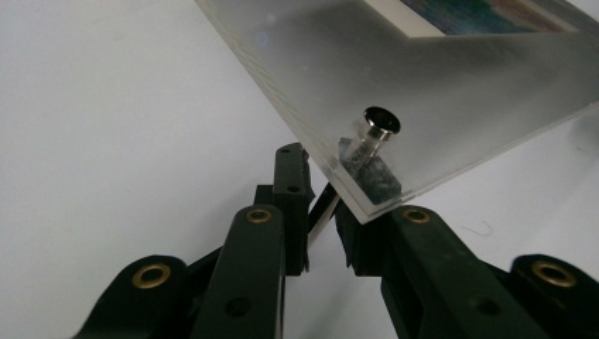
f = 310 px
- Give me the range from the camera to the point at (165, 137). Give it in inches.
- approximately 5.6 inches
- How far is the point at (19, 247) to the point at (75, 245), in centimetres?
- approximately 1.8 centimetres
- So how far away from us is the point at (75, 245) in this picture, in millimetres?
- approximately 112 millimetres
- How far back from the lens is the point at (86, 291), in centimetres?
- approximately 10.4 centimetres
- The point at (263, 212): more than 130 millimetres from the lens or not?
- no
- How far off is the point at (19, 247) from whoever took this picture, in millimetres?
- approximately 108 millimetres
